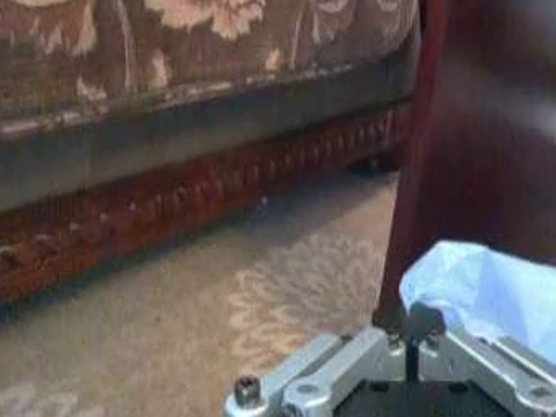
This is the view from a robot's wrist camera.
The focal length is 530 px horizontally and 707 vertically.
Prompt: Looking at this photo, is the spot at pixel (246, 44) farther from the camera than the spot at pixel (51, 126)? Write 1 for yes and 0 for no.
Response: 1

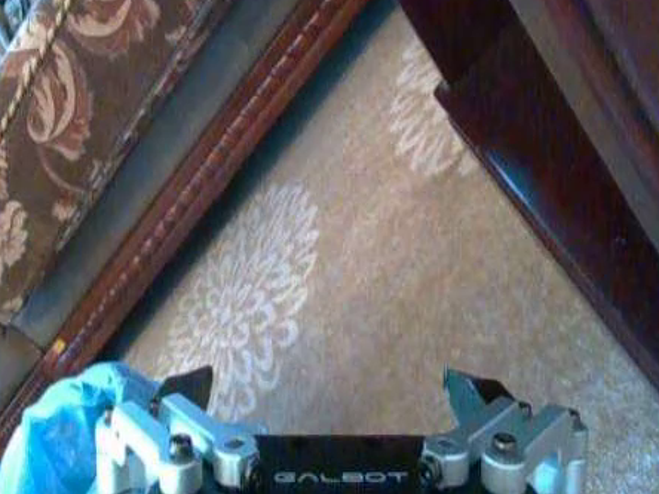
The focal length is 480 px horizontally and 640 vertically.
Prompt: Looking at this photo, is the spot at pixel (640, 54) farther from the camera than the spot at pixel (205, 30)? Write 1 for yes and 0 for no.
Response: 0

